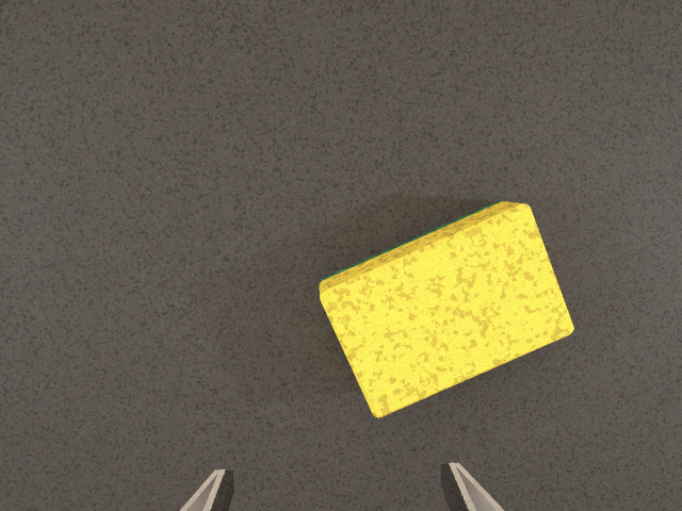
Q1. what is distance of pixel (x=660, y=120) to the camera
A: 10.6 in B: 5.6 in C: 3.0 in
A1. A: 10.6 in

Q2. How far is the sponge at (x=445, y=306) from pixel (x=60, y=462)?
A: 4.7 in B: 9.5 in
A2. B: 9.5 in

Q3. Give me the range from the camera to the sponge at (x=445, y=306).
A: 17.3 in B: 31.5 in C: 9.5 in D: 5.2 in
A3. C: 9.5 in

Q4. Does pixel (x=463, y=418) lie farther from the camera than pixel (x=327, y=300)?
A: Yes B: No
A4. A: Yes

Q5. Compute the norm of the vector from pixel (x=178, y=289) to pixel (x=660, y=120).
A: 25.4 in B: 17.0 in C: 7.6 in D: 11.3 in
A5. D: 11.3 in

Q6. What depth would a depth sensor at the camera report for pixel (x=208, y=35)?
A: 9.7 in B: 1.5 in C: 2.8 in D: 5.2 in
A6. A: 9.7 in

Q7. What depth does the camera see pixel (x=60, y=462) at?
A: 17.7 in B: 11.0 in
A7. B: 11.0 in

